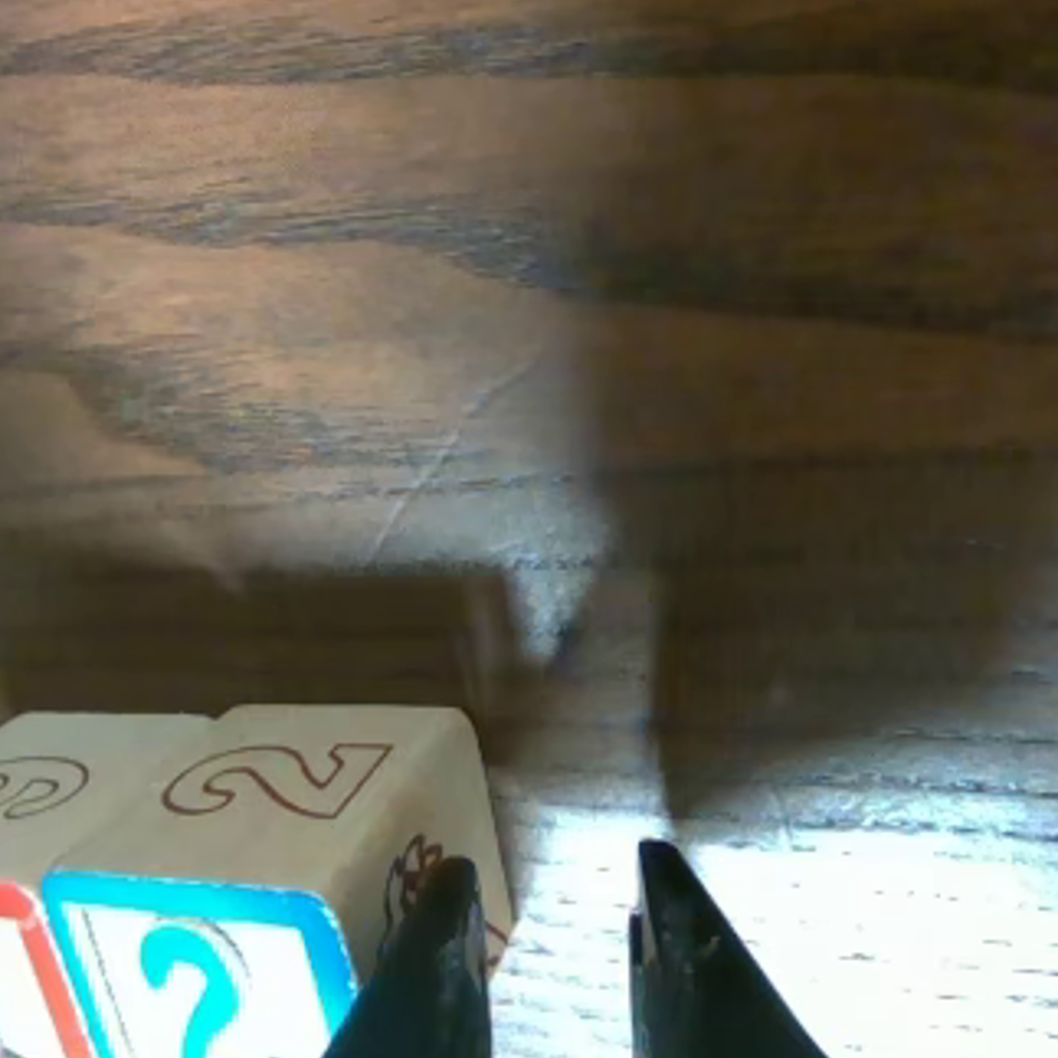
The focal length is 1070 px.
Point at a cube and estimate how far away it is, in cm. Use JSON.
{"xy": [230, 902], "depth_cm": 8.4}
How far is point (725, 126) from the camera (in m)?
0.080
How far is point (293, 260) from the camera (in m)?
0.095
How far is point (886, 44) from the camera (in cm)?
7.5
